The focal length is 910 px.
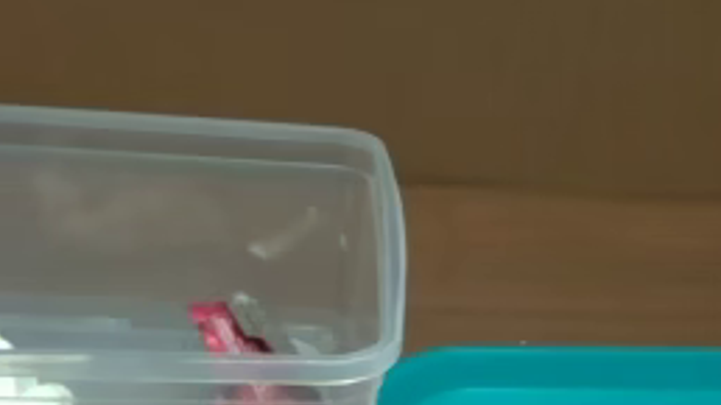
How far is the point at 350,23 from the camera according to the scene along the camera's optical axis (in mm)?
587

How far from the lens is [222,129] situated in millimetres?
402

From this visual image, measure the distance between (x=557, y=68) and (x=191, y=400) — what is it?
1.362 ft

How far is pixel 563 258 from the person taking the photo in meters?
0.538

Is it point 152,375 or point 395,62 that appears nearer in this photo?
point 152,375

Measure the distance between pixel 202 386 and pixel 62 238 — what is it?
0.197 meters

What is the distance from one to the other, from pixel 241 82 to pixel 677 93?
11.33 inches

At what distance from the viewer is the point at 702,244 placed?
570 millimetres

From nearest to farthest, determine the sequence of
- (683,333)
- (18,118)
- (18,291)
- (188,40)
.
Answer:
1. (18,118)
2. (18,291)
3. (683,333)
4. (188,40)

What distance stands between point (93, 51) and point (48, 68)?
3.1 centimetres

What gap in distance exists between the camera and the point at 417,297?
487 millimetres

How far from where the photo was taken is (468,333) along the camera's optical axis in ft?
1.497

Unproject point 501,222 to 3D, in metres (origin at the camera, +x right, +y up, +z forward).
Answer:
(0.092, -0.013, 0.583)

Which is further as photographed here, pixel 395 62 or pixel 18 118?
pixel 395 62

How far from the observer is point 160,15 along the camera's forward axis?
23.11 inches

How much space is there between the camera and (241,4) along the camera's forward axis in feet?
1.916

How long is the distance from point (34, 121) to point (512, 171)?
0.330m

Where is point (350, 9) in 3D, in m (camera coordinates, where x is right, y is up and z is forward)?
(-0.004, 0.118, 0.584)

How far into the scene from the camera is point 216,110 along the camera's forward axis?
612 millimetres

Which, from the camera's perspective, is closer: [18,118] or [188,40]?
[18,118]

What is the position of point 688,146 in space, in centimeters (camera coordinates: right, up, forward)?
(22.9, 3.9, 61.9)

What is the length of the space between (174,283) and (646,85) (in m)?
0.347

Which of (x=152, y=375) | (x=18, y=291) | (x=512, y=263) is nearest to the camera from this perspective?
(x=152, y=375)
